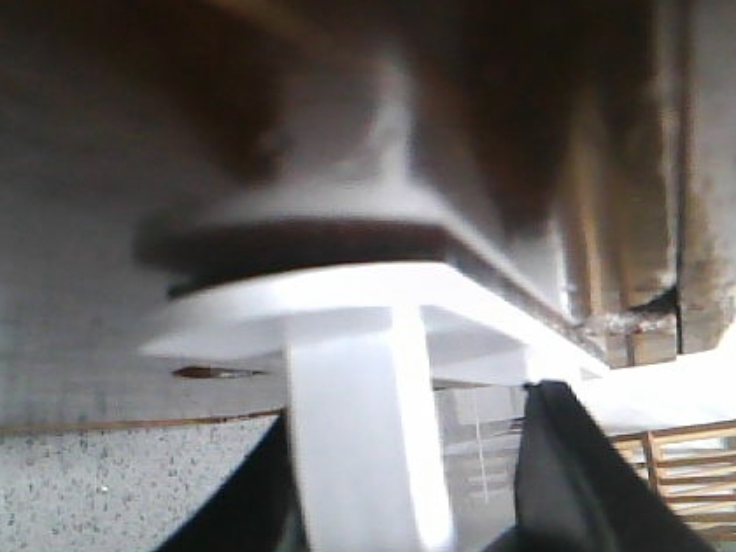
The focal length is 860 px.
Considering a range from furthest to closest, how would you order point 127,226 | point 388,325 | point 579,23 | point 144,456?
point 144,456 > point 388,325 > point 127,226 > point 579,23

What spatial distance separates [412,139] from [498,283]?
0.05 m

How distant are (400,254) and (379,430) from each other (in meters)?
0.02

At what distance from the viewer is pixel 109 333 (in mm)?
106

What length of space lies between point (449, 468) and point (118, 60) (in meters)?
0.12

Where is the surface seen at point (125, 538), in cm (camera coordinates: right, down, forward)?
(-8.6, 9.3, 32.9)

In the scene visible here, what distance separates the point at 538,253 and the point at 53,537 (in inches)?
9.67

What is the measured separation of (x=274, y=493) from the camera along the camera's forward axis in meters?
0.09

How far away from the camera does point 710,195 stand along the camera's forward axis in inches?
3.42

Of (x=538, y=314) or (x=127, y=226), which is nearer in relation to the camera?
(x=127, y=226)

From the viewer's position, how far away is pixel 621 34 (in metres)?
0.05

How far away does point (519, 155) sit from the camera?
0.06 metres

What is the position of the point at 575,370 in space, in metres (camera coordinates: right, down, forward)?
(0.046, 0.021, 0.193)

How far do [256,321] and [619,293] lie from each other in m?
0.08

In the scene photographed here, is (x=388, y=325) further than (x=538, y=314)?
No

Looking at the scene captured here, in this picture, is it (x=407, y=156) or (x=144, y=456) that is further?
(x=144, y=456)

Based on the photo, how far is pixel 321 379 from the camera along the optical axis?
0.295 ft

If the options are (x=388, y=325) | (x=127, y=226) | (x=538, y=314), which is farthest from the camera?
(x=538, y=314)

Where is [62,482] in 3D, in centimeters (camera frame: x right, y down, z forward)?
(-9.9, 6.7, 30.1)

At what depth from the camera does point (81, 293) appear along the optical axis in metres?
0.09

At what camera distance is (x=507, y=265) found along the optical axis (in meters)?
0.10

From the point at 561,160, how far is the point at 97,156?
3.4cm

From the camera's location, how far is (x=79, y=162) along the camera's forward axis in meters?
0.05
